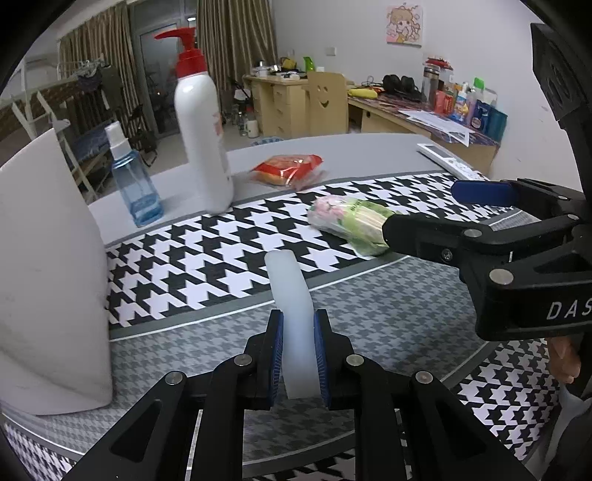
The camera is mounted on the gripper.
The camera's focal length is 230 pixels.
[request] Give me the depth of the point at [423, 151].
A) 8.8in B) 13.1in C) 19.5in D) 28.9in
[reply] B
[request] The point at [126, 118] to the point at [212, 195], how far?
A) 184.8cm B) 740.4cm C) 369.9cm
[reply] C
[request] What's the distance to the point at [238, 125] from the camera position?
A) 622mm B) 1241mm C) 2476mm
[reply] C
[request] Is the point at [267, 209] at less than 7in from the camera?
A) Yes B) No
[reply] B
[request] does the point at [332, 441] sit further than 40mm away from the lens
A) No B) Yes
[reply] B
